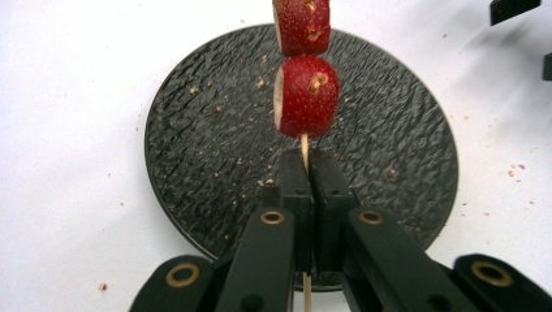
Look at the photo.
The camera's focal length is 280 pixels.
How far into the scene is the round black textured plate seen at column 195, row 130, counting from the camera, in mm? 190
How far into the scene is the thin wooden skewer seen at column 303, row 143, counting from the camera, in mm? 100
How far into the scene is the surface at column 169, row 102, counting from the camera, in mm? 193
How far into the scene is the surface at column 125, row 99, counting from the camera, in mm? 216
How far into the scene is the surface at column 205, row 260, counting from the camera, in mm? 62
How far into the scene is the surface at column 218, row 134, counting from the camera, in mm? 194
